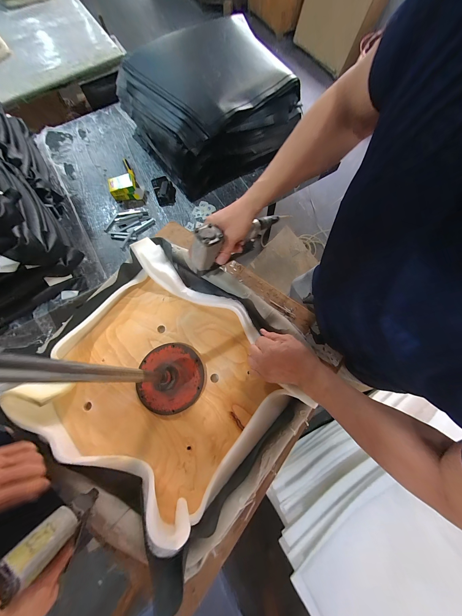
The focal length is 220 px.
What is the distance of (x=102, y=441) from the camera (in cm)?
44.9

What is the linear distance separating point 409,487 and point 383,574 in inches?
30.70

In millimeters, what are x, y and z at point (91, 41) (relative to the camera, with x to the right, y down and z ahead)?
(-1106, -2121, 1741)

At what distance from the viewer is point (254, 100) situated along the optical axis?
2.735 feet

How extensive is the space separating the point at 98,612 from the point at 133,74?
2.688 m

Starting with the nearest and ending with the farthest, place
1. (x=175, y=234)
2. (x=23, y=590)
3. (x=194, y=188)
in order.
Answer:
(x=23, y=590) → (x=175, y=234) → (x=194, y=188)

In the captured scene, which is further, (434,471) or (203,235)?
(203,235)

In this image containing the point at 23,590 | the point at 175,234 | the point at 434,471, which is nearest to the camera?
the point at 434,471

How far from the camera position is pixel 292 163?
1.237 ft

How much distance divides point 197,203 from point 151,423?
0.959m

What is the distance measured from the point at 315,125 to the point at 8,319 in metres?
1.209

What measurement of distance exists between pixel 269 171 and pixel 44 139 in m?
1.507

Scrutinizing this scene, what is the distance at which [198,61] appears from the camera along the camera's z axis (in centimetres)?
89.4

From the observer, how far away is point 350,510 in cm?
73.0

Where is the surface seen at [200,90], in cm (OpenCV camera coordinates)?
(-11.8, -85.8, 85.9)

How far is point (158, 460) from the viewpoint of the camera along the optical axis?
45.2 centimetres

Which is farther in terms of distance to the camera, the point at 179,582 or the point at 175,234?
the point at 175,234

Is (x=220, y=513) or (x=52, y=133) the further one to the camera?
(x=52, y=133)

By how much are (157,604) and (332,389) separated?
1.308 ft

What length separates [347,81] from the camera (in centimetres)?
30.5

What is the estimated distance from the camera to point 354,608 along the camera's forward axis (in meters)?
0.667

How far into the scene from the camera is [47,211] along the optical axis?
3.378 ft

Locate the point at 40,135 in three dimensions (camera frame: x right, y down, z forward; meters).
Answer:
(-1.029, -0.938, 1.208)
